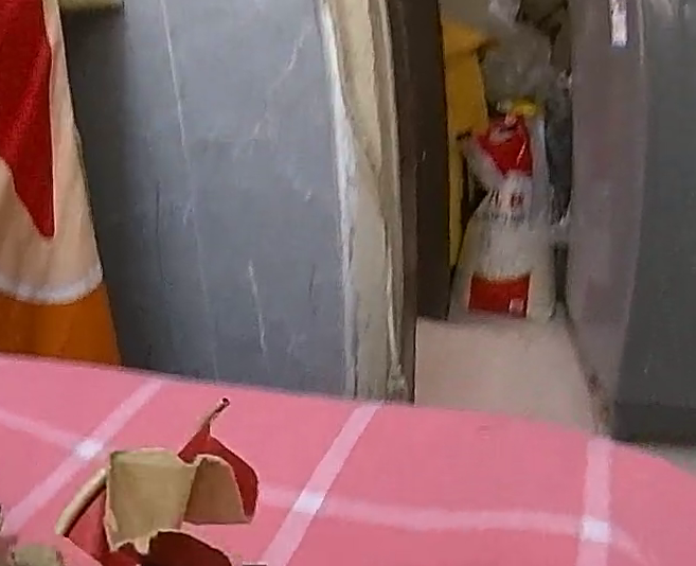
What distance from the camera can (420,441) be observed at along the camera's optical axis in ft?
0.864

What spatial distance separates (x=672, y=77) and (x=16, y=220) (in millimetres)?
874

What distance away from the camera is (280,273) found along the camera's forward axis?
69.7 cm

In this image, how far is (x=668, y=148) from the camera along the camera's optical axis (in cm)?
88.4

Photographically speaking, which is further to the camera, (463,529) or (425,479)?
(425,479)

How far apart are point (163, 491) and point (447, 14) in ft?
5.245

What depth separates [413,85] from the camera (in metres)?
1.384

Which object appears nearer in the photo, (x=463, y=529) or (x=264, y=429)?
(x=463, y=529)

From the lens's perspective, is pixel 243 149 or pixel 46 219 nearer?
pixel 46 219

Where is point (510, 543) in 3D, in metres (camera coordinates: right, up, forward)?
(0.056, -0.081, 0.197)

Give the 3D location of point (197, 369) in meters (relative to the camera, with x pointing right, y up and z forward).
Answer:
(-0.179, -0.102, 0.756)

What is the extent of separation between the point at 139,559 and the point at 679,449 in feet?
3.836

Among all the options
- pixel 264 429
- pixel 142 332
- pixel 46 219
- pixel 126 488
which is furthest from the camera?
pixel 142 332

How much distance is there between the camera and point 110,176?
68.6cm

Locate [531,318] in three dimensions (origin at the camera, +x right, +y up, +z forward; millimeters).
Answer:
(449, -70, 1550)

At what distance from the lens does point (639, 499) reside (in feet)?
0.713

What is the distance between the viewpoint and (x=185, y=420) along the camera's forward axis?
28.4 centimetres

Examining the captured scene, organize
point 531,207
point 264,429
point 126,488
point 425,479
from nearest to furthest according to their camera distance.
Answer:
1. point 126,488
2. point 425,479
3. point 264,429
4. point 531,207

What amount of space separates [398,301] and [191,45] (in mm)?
351

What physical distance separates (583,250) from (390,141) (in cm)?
78.5

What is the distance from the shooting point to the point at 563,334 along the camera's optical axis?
4.865ft

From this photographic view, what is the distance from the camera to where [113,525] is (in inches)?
4.32

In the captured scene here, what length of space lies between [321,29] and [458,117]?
3.112 ft
